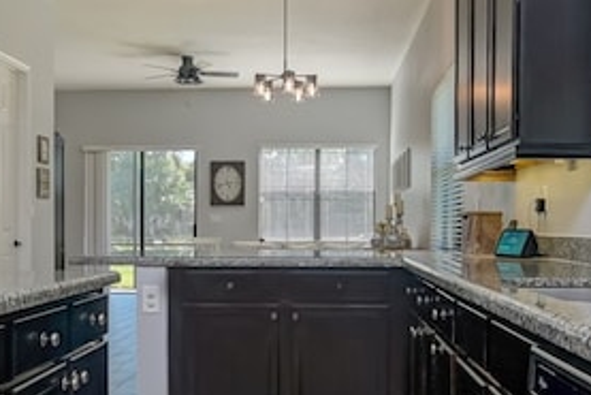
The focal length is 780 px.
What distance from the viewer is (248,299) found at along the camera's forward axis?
3673mm

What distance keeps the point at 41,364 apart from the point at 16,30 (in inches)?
193

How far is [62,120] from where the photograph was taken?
36.1 feet

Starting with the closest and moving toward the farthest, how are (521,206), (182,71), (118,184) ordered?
(521,206)
(182,71)
(118,184)

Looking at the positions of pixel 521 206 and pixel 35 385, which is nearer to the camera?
pixel 35 385

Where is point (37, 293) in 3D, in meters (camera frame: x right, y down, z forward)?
(-0.60, 0.22, 1.80)

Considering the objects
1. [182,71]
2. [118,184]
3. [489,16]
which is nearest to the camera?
[489,16]

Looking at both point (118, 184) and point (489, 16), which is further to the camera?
point (118, 184)

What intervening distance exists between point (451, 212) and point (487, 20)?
10.1 feet

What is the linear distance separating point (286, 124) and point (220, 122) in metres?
0.93

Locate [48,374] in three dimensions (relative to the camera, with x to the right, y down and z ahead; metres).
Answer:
(-0.62, 0.44, 1.93)

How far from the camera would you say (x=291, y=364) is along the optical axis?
3.66 m

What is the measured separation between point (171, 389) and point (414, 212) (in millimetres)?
4779

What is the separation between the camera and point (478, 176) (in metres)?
3.91

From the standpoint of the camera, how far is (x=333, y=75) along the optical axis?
33.6 feet

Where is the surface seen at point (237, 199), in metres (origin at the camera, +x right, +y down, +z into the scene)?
(-0.81, 0.03, 10.91)

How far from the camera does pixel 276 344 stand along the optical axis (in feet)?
12.0

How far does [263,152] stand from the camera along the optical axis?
1098 cm

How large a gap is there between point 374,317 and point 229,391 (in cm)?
77

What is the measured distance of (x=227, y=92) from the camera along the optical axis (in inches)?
433

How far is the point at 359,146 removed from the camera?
1098 cm

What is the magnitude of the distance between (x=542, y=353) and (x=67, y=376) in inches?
50.1

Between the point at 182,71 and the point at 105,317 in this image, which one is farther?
the point at 182,71
